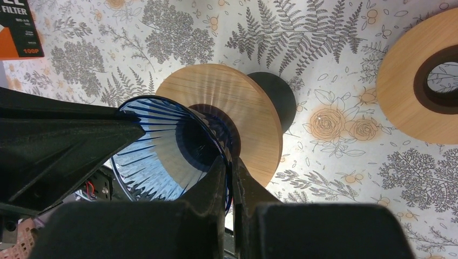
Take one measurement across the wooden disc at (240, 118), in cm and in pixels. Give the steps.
Physical size ≈ 9.7 cm
Edges: (183, 68), (280, 153)
Apparent size = √((280 - 183)² + (153 - 68)²) = 129 px
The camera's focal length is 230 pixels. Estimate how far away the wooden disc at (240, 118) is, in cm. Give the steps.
Distance from the camera = focal length · physical size / apparent size = 230 · 9.7 / 129 = 17.3 cm
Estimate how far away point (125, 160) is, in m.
0.171
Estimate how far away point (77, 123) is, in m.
0.133
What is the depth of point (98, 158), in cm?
15.1
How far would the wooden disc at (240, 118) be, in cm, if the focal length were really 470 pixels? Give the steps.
Distance from the camera = focal length · physical size / apparent size = 470 · 9.7 / 129 = 35.3 cm
